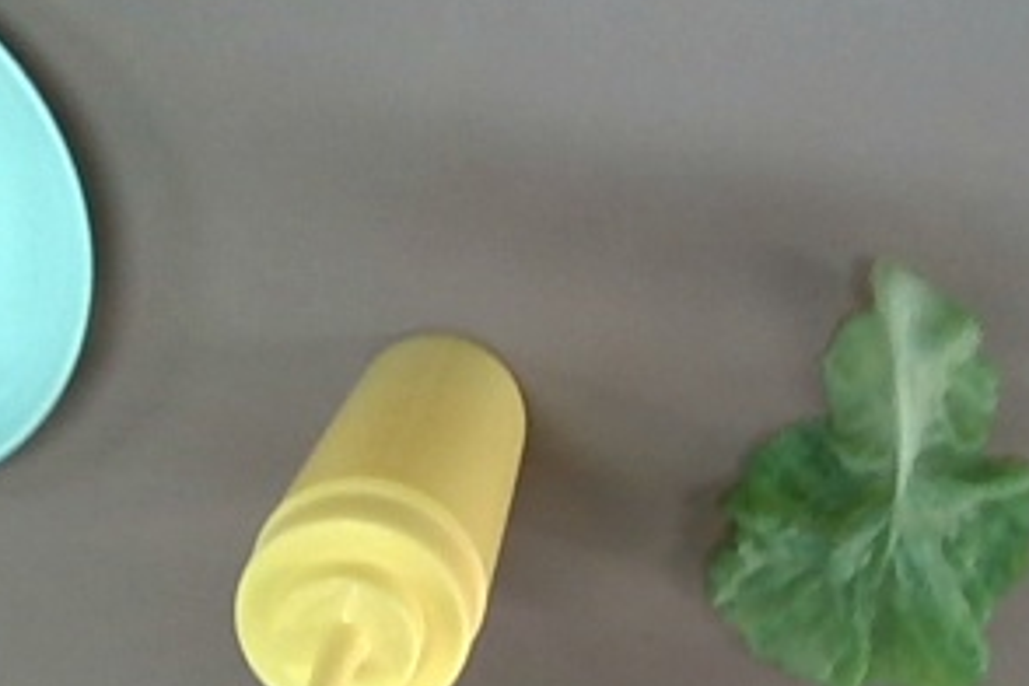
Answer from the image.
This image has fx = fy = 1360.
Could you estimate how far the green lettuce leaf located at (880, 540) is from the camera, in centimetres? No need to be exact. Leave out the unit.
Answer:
49
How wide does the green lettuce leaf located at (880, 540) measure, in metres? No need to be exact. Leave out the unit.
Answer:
0.11
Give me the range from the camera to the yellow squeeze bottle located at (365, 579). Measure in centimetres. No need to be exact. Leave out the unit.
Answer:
34
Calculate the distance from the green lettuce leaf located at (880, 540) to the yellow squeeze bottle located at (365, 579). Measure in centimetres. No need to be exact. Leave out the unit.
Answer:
22
